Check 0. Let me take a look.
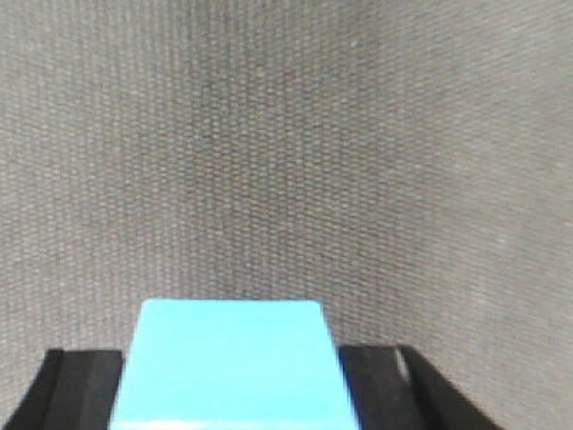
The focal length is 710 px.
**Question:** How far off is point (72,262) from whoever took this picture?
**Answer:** Around 19.6 centimeters

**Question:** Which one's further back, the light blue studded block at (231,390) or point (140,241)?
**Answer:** Point (140,241)

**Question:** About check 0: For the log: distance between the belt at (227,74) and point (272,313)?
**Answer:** Around 9.6 centimeters

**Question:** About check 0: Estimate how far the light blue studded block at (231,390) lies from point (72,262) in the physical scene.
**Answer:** Around 11.8 centimeters

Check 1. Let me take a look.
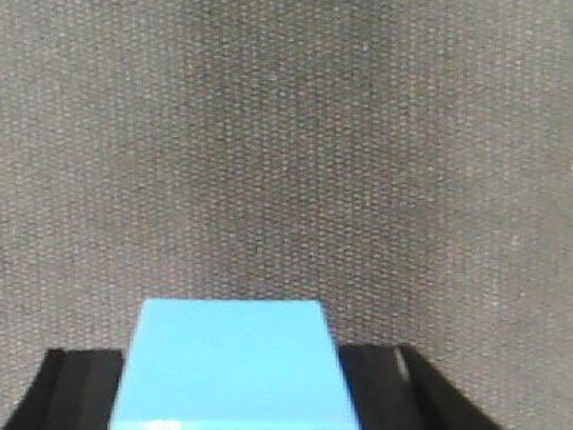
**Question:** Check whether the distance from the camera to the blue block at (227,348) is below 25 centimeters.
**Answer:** Yes

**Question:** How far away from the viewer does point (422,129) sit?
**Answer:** Around 19.5 centimeters

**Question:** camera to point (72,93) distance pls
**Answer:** Around 19.2 centimeters

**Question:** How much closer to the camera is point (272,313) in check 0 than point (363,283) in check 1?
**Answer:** 8.7 centimeters

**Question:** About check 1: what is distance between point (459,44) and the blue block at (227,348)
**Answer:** Around 12.4 centimeters

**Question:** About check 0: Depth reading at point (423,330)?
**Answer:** Around 20.1 centimeters

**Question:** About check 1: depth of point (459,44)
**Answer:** Around 19.3 centimeters

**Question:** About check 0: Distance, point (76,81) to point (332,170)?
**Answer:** Around 7.4 centimeters

